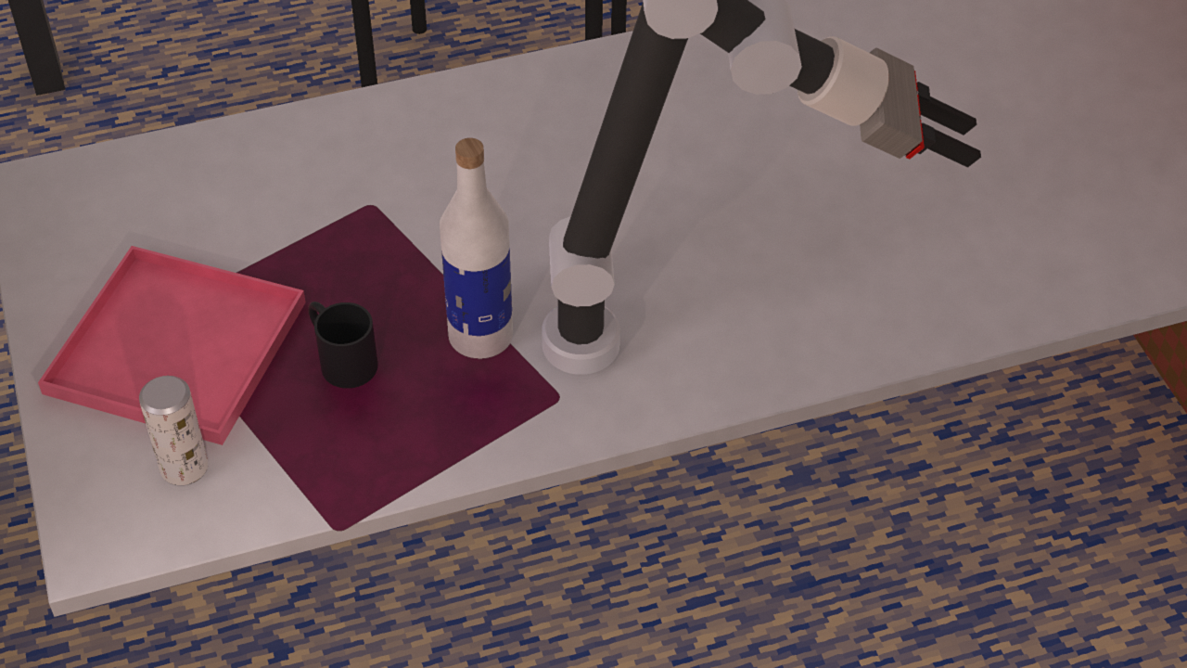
- Under 3.5 feet from the camera, the tray @ 174,337? Answer yes or no.
= No
- 4 feet: is point 598,264 farther than that from the camera? Answer yes or no.
= Yes
- From where the camera is, is point 912,57 the more distant one compared to the mug @ 345,343? Answer yes or no.
= Yes
- how far away is the bottle @ 476,261 from the camera in this shot
I need it in feet. Leave out the unit.
= 6.6
- Would you say the can @ 173,430 sits under 4 feet away from the camera? Answer yes or no.
= No
